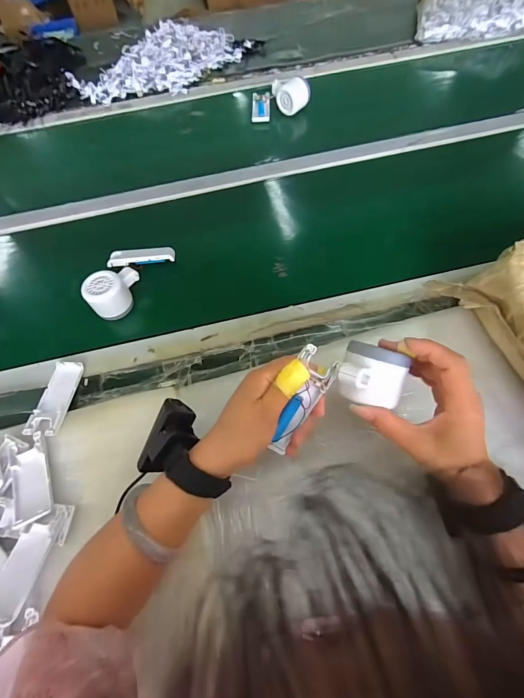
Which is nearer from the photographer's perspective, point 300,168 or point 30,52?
point 300,168

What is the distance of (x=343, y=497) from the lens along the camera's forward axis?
0.376 metres

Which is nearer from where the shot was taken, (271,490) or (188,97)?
(271,490)

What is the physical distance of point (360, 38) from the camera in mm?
1003

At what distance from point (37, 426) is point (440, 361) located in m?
0.461

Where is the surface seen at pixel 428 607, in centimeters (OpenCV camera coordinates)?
(15.9, 24.6, 31.7)

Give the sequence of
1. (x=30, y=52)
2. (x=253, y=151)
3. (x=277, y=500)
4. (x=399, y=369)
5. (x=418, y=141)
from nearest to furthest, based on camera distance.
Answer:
(x=399, y=369) → (x=277, y=500) → (x=418, y=141) → (x=253, y=151) → (x=30, y=52)

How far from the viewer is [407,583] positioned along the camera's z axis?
13.05 inches

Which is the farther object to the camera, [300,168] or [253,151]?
[253,151]

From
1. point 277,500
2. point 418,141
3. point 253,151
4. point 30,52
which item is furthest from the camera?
point 30,52

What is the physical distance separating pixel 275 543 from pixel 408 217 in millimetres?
649

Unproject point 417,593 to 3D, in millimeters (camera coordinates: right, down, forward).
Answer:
(152, 238, 325)

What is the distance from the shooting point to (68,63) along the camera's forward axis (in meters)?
0.907

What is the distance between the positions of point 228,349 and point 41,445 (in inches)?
10.24

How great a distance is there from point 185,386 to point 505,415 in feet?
1.365

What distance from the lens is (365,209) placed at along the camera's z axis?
27.86 inches

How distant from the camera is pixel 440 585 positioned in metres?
0.318

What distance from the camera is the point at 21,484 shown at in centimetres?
38.5

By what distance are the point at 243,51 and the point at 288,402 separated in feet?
3.340

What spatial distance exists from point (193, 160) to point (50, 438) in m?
0.702

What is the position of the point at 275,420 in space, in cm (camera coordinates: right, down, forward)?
(1.2, 6.2, 29.2)

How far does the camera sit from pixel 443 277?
0.462 m

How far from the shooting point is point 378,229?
0.716m
